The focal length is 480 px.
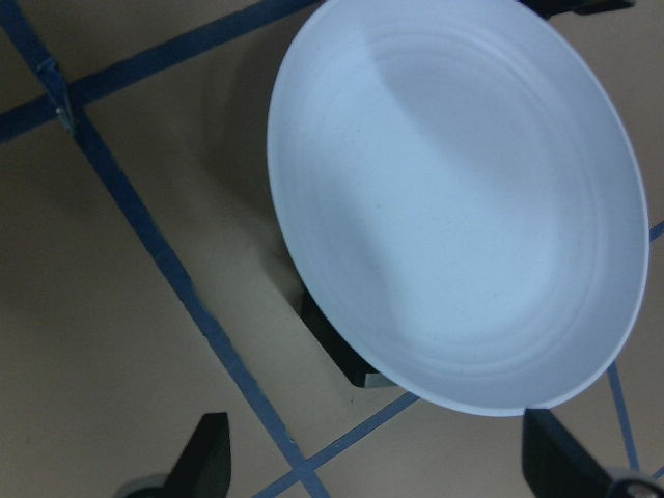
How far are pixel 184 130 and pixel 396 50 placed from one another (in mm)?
104

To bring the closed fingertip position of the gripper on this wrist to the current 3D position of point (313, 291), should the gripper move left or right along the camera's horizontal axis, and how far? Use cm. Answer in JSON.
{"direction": "left", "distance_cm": 2.0}

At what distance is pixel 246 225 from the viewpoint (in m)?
0.237

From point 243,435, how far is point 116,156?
6.19 inches

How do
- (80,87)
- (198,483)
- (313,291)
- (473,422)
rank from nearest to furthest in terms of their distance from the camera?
1. (198,483)
2. (313,291)
3. (80,87)
4. (473,422)

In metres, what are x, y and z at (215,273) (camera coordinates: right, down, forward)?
(-0.059, 0.011, 0.236)

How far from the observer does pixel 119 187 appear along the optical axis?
21.2cm

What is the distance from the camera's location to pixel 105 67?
0.200 metres

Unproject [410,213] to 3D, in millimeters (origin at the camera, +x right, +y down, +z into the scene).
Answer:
(37, -18, 235)

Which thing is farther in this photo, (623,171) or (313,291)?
(623,171)

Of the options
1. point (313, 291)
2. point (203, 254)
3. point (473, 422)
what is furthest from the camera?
point (473, 422)

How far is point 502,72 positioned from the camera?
244 millimetres

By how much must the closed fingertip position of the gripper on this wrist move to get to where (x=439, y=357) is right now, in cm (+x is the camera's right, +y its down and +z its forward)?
(3.6, -0.8, 6.5)

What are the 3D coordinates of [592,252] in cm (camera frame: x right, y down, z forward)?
(13.5, 0.1, 25.2)

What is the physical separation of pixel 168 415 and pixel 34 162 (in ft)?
0.440

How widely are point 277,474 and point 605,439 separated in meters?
0.278

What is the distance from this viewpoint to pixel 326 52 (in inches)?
7.79

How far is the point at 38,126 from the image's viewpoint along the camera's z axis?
7.73 inches

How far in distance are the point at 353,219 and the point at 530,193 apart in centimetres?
10.5

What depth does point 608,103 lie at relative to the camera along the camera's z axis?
0.818 ft

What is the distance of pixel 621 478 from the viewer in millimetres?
107

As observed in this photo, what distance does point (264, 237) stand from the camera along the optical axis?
0.791ft

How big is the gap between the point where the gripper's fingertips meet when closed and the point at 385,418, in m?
0.145

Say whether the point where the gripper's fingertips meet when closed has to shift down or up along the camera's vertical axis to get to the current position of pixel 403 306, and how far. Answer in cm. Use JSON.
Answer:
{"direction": "up", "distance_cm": 3.1}

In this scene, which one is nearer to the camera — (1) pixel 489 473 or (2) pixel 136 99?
(2) pixel 136 99

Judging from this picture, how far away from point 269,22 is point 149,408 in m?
0.194
